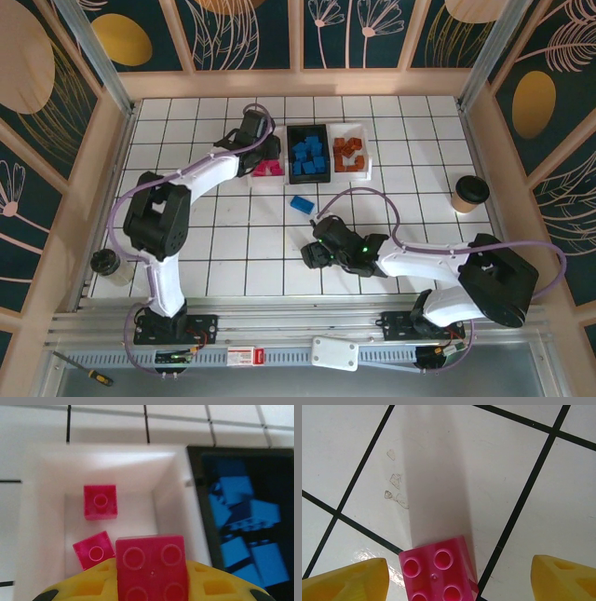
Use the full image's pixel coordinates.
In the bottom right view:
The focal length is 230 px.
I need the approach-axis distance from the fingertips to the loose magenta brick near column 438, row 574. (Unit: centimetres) 1.0
